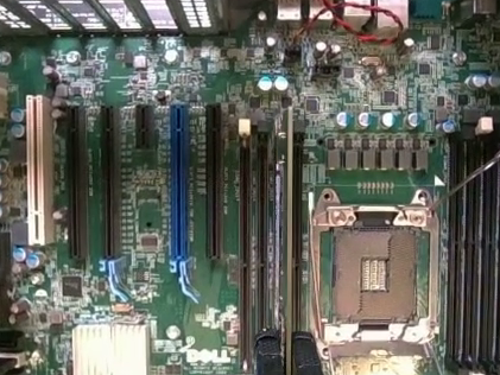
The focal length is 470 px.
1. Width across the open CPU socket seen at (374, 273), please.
76 mm
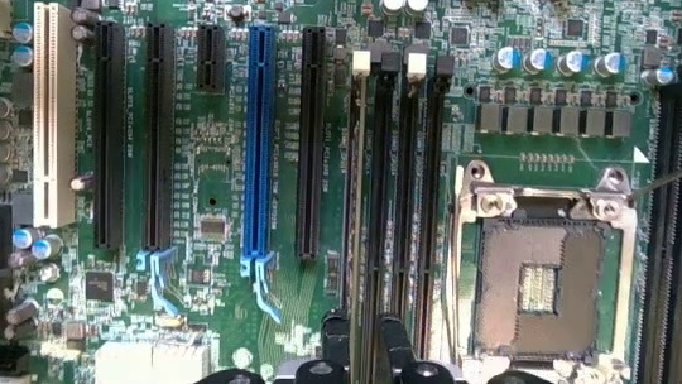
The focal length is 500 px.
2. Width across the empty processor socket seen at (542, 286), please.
48 mm
